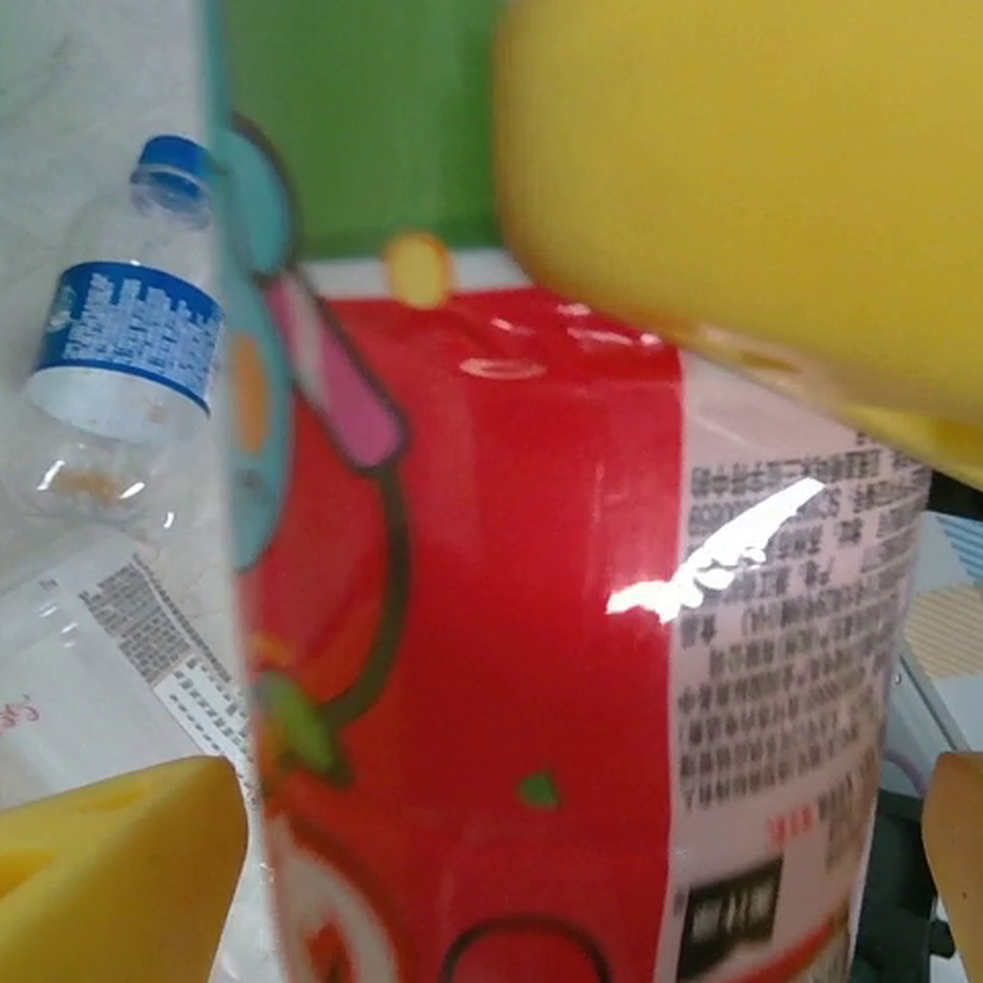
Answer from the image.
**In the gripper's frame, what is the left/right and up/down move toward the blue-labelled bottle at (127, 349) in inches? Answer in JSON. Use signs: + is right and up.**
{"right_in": -5.8, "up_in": 0.0}

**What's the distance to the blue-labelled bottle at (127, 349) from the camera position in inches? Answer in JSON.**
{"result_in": 10.3}

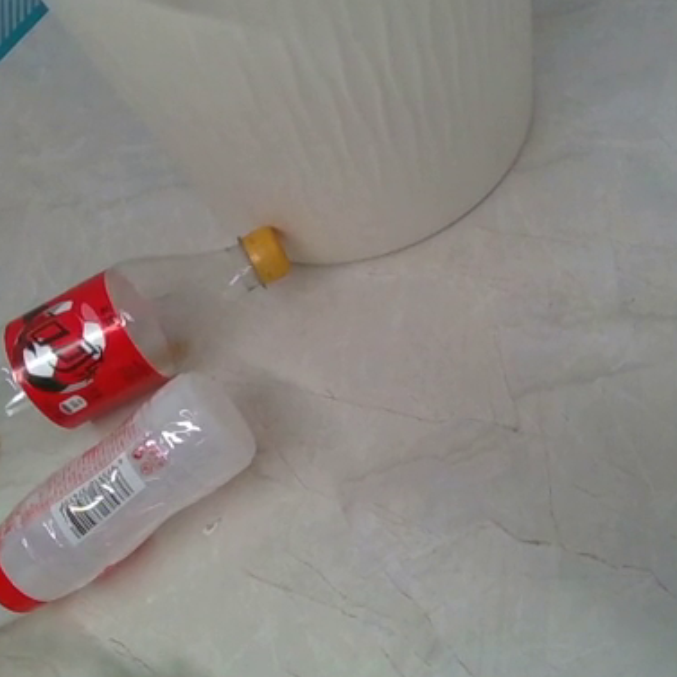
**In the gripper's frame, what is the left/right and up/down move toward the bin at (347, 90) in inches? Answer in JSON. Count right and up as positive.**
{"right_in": 0.4, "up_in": 1.7}

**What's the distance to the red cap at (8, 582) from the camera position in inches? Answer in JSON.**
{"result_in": 13.2}

